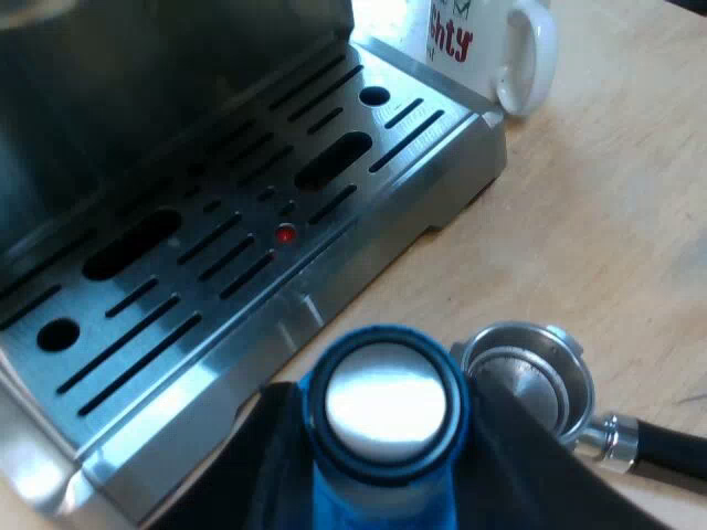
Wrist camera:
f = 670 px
between the surface at 687,399 and the mug at 519,55 which is further from camera
Return JSON. -> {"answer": "mug at 519,55"}
Camera-to-surface at 260,183 range, in cm? Return JSON. -> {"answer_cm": 36.6}
What's the z-distance of the surface at 415,464 from the camera, in cm? Return JSON. -> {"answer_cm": 9.7}
Could you work out the distance between the surface at 440,43 and the mug at 519,55, in cm? Return JSON. -> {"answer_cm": 5.8}
Estimate the distance from the camera to the surface at 602,510. In cm, please. Return JSON. -> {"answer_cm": 7.4}
